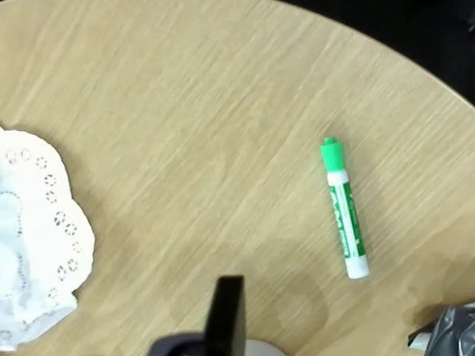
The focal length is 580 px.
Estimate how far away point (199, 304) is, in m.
0.53
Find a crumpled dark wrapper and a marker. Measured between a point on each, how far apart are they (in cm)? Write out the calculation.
Crumpled dark wrapper: pixel (466, 334), depth ≈ 48.6 cm
Marker: pixel (345, 211), depth ≈ 47.1 cm
Offset across the image ≈ 14.6 cm
Depth offset = 48.6 − 47.1 = 1.5 cm
Straight-line distance = √(offset across the image² + depth offset²) = √(14.6² + 1.5²) = 14.7 cm
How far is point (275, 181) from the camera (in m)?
0.49
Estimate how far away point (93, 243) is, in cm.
51.6
